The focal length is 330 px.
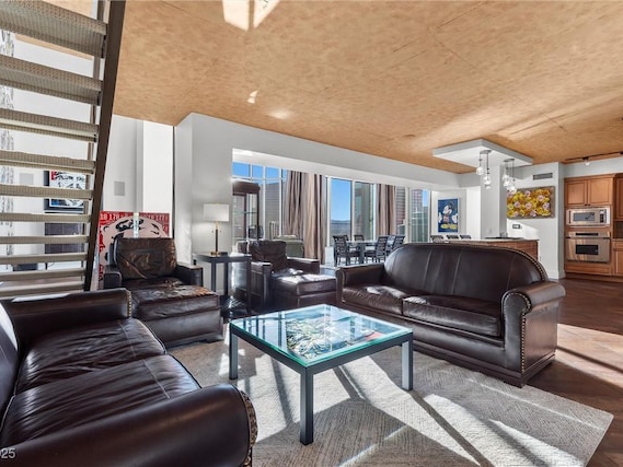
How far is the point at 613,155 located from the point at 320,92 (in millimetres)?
6939

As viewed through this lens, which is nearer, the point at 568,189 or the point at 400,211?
the point at 568,189

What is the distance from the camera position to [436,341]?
8.68ft

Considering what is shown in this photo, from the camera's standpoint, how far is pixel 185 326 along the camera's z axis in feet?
9.37

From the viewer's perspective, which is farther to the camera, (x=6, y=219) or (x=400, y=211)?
(x=400, y=211)

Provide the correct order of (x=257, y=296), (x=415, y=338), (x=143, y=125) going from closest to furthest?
(x=415, y=338), (x=257, y=296), (x=143, y=125)

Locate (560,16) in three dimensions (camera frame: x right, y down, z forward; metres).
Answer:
(1.83, -1.60, 2.47)

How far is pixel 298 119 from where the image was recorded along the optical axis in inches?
188

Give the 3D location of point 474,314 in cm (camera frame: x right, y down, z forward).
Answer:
(119, 59, 244)

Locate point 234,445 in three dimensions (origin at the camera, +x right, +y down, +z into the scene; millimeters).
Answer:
(-198, 545, 842)

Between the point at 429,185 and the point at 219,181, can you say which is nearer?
the point at 219,181

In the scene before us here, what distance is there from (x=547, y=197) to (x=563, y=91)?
15.3ft

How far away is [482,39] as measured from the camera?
2.77 meters

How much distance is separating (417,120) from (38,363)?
4927mm

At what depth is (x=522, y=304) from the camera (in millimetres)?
2228

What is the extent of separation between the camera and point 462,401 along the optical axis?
2035 mm

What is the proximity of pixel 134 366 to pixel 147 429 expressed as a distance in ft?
2.56

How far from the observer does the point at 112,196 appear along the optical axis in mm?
6058

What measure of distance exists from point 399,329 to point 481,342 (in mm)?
648

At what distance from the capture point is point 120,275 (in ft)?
10.6

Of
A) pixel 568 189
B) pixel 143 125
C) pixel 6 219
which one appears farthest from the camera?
pixel 568 189

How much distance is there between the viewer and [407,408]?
195 cm

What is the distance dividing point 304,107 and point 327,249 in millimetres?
6615
